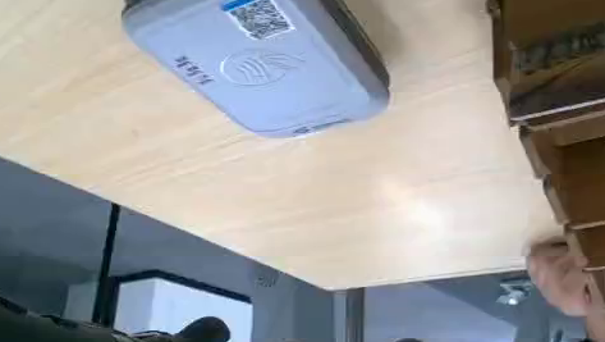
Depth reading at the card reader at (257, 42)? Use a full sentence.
The range from the camera to the card reader at (257, 42) is 24.6 cm.

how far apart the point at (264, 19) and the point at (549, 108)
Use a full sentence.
The distance separating the point at (264, 19) and the point at (549, 108) is roughly 13.2 cm.

